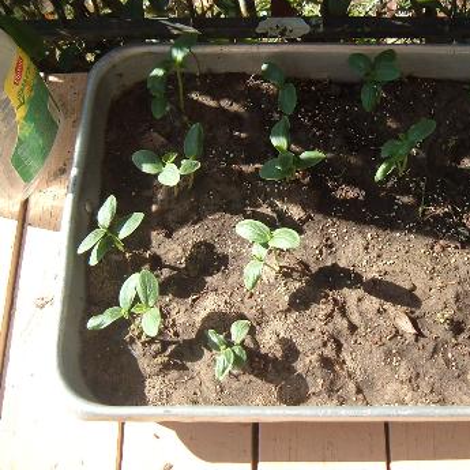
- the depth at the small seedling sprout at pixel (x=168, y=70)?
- approximately 96.0 cm
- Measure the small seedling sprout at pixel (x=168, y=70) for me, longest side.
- approximately 7.3 cm
